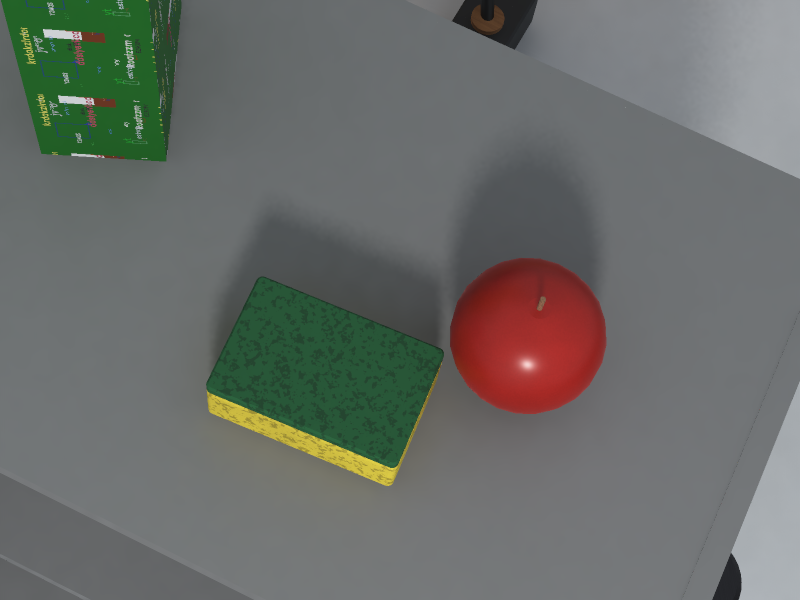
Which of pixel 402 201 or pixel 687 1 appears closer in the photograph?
pixel 402 201

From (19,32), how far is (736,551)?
748 mm

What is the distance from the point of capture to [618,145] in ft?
2.649

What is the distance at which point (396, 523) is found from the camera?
0.722 meters

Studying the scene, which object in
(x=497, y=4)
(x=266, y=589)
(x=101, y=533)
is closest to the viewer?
(x=266, y=589)

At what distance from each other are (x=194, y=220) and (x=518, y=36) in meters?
0.646

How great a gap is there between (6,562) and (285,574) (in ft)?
1.684

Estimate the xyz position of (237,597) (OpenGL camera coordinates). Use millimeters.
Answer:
(-94, -173, -934)

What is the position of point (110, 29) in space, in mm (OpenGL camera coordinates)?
(-122, 114, -675)

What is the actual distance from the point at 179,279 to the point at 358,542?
0.152 meters

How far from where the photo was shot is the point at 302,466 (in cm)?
72.9

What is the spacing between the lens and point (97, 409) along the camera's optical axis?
731 millimetres

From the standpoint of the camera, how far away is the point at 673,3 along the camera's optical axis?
1.411 meters

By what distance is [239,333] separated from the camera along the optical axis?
2.344ft

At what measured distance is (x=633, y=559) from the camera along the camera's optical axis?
2.376 ft

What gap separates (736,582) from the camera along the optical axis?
1.085 m

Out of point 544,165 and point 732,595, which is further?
point 732,595
